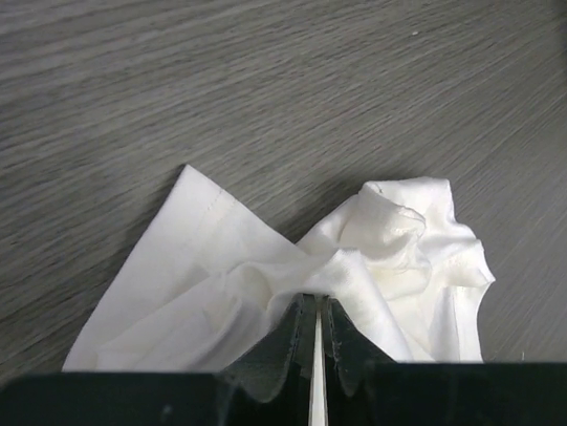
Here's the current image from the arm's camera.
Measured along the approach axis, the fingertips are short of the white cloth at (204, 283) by 7 mm.
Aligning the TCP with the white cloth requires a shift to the left.
